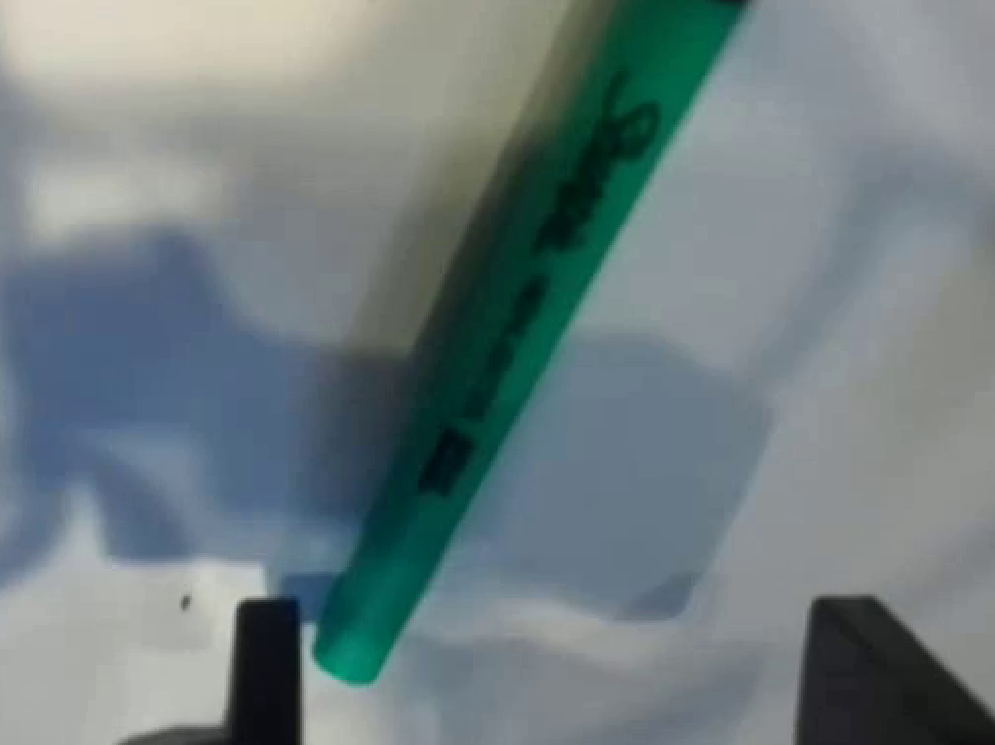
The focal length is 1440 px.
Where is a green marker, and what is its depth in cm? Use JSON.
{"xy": [664, 34], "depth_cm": 13.0}
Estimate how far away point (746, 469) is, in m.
0.174
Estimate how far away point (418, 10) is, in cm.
13.5
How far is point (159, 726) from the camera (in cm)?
19.4
